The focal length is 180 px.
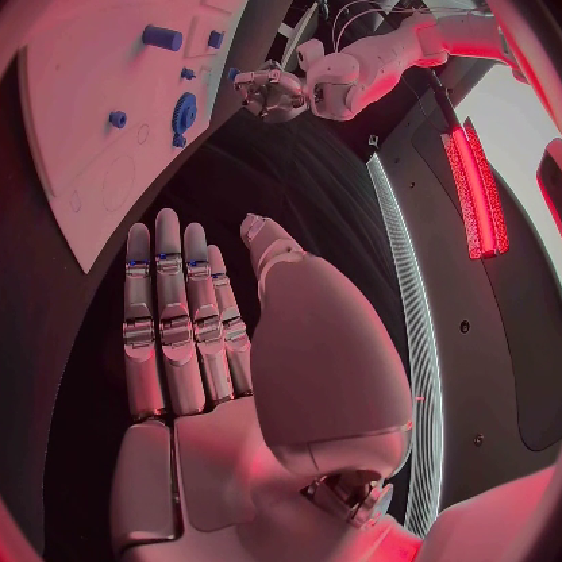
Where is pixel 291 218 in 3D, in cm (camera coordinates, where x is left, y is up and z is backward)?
(-5.5, 26.8, -94.5)

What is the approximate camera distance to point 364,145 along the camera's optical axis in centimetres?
279.4

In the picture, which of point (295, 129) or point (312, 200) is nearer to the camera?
point (312, 200)

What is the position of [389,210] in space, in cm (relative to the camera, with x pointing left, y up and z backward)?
(-153.9, 80.2, -224.8)

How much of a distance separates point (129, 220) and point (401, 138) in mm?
3479

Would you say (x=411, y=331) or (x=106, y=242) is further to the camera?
(x=411, y=331)

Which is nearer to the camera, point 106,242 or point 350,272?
point 106,242

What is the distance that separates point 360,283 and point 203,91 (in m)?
1.188

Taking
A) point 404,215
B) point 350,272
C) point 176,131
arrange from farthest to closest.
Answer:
point 404,215 > point 350,272 > point 176,131

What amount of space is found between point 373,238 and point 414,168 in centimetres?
126.1

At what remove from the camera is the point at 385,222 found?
7.438 feet

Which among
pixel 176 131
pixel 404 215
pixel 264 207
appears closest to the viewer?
pixel 176 131

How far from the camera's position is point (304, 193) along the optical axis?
1134 millimetres

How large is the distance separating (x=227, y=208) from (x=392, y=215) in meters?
2.329

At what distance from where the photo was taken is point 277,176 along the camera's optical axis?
3.337 ft

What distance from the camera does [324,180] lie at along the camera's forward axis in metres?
1.437

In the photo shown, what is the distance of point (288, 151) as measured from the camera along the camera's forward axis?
1.232 m

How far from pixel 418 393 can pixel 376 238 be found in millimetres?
1292

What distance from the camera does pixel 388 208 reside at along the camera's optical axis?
7.451ft

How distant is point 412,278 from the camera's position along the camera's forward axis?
1682mm

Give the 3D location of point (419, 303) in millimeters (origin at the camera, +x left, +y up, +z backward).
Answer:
(-1401, -168, -1533)

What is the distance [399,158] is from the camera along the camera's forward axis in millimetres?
2243

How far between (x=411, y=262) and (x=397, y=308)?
0.523 metres
